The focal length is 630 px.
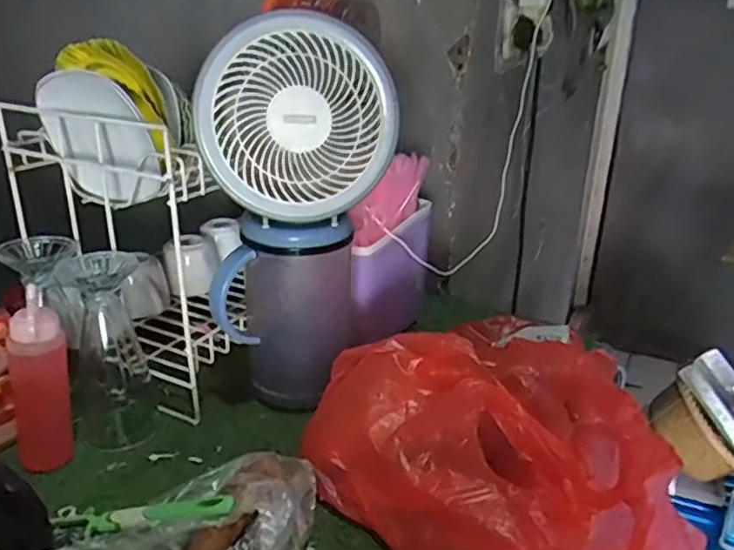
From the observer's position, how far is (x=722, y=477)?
1.351 metres

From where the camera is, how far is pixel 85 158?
673 mm

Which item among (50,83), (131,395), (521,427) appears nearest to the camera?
(521,427)

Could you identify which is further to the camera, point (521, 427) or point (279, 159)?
point (279, 159)

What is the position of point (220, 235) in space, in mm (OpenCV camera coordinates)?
(-217, -59, 933)

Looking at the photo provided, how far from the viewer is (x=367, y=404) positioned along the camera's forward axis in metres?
0.558

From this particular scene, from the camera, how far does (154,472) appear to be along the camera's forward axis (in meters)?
0.625

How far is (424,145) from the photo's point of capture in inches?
39.15

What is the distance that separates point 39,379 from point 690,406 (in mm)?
1244

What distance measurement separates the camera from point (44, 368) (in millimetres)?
602

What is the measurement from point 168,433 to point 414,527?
0.316m

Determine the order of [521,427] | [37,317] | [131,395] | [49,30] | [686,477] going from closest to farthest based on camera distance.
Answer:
[521,427]
[37,317]
[131,395]
[686,477]
[49,30]

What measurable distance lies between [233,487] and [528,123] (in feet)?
3.098

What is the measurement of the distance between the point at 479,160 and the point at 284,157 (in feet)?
1.673

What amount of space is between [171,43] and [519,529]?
137.1cm

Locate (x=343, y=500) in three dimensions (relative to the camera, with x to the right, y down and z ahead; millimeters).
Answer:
(-21, 201, 560)

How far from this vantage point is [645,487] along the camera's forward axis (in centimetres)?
54.8

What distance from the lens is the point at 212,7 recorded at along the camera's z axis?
1.338 m

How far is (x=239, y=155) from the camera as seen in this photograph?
592 mm

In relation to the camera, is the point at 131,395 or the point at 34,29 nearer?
the point at 131,395

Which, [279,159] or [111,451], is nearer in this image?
[279,159]

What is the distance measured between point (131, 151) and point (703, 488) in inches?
53.95

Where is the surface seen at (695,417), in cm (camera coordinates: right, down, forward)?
(68.9, 29.9, 132.1)
